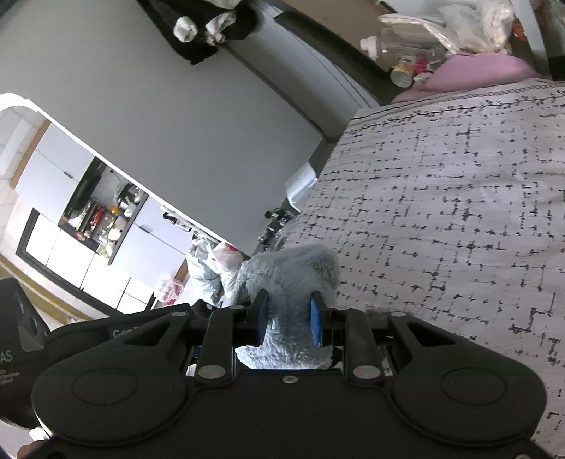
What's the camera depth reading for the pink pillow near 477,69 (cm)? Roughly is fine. Roughly 36 cm
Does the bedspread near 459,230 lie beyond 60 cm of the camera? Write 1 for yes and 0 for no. 0
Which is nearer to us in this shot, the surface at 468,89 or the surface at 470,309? The surface at 470,309
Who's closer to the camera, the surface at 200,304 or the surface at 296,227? The surface at 296,227
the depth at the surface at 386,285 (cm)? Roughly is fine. Roughly 34 cm
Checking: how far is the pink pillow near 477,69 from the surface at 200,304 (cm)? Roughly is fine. Roughly 150 cm
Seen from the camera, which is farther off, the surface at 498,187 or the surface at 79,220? The surface at 79,220
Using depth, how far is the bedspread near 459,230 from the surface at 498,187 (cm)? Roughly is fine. Roughly 8 cm
